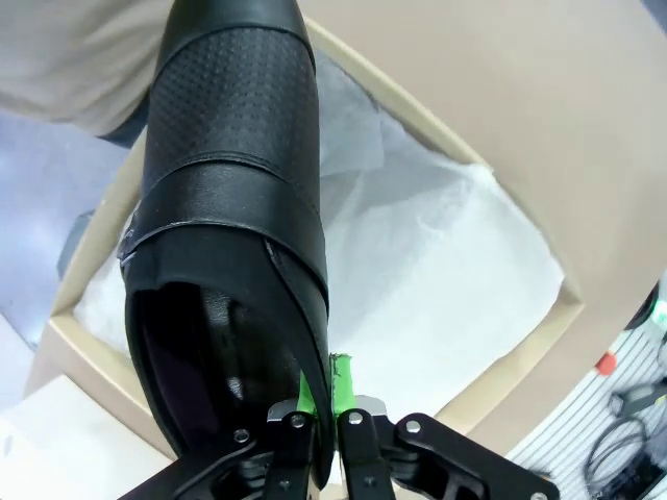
Which is the more distant of the spot at 384,274 and the shoe near 233,197?
A) the spot at 384,274 B) the shoe near 233,197
Answer: A) the spot at 384,274
What is the distance between the spot at 477,320 and the shoe near 233,197, measured point to point?
A) 16 cm B) 28 cm
Answer: B) 28 cm
the depth at the spot at 374,24?
A) 33 cm B) 19 cm
Answer: A) 33 cm
the spot at 566,475 further than 30 cm from cam
A) Yes B) No
Answer: A) Yes
What depth does the camera see the spot at 471,465 at?
A) 8 cm B) 4 cm
Answer: A) 8 cm
